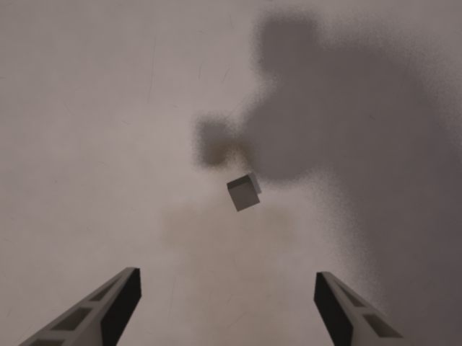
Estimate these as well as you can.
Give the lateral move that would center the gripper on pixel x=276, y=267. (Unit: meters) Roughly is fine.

Just about 0.06 meters to the right.

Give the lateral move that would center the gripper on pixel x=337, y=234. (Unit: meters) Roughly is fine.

Just about 0.13 meters to the right.

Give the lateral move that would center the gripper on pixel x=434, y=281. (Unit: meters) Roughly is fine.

Just about 0.27 meters to the right.

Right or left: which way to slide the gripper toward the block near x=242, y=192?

I'd say right.

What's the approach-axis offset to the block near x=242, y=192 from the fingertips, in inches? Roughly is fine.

Around 6 inches to go.

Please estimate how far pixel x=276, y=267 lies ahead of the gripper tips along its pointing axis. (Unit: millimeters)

It's 179 millimeters.

